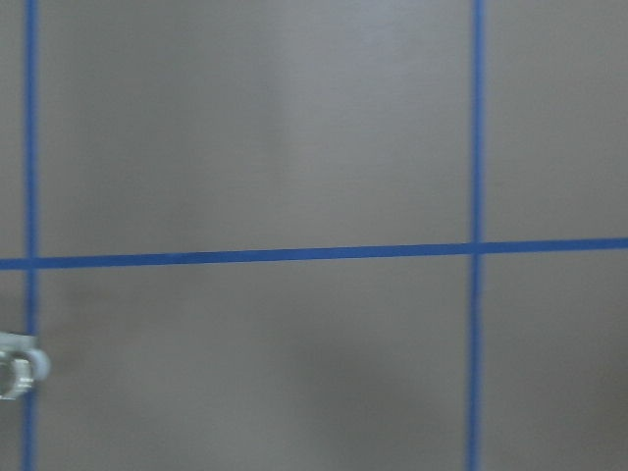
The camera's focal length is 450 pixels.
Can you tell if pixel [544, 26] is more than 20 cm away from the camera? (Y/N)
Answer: Y
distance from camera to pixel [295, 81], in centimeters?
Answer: 39.6 cm
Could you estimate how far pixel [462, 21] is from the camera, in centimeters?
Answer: 39.3 cm
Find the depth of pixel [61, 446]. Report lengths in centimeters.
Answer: 39.7 cm
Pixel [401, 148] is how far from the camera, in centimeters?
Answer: 39.4 cm
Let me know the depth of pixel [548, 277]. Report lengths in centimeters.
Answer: 39.2 cm
